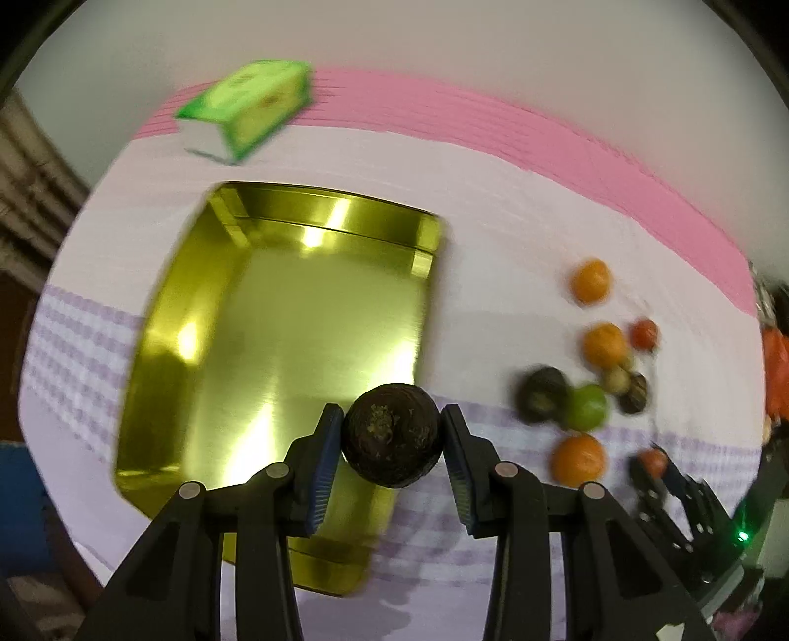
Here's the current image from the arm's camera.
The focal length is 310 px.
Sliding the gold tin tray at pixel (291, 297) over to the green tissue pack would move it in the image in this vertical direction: up.
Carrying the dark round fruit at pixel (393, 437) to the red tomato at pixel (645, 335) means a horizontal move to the right in the frame.
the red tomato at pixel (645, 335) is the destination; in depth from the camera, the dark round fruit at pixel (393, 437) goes farther
